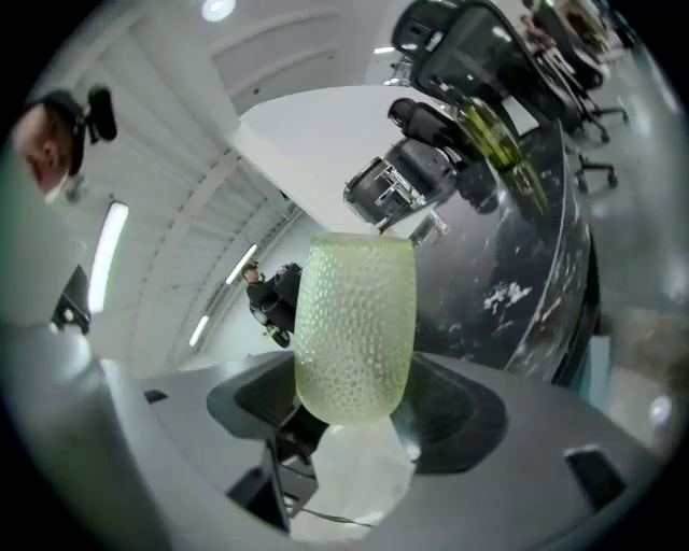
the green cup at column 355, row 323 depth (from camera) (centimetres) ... 7
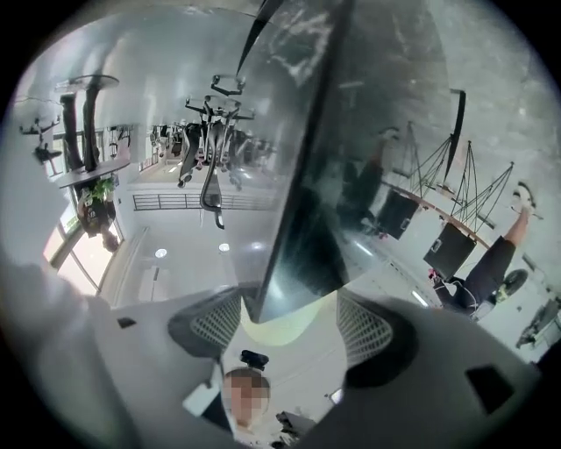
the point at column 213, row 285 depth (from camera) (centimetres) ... 470
